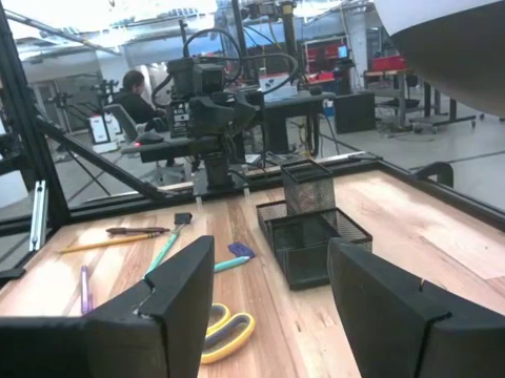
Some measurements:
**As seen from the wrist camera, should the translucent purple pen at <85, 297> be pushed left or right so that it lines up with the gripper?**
right

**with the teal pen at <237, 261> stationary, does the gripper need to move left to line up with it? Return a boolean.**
true

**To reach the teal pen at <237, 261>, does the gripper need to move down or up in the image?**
down

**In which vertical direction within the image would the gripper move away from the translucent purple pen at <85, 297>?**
up

